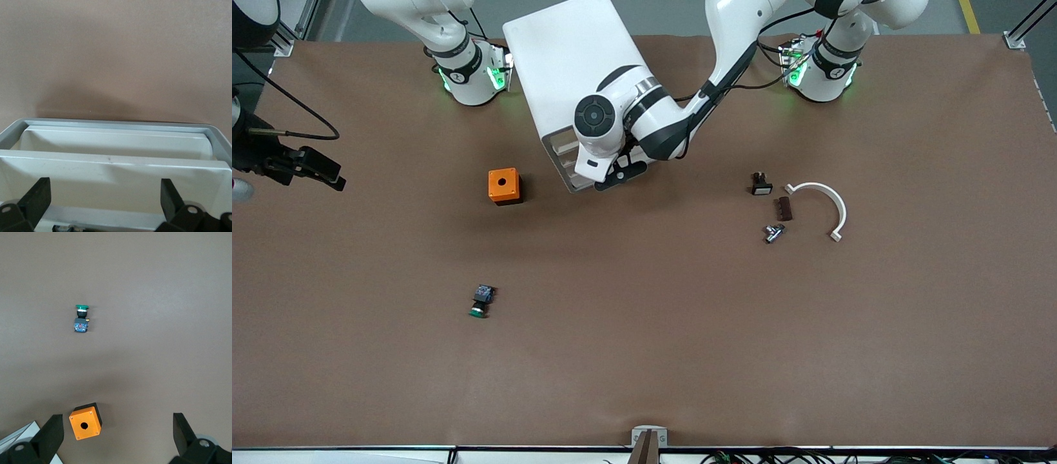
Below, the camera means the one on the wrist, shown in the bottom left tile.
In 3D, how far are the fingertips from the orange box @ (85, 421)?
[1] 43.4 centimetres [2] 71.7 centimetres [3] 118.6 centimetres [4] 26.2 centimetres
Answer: 1
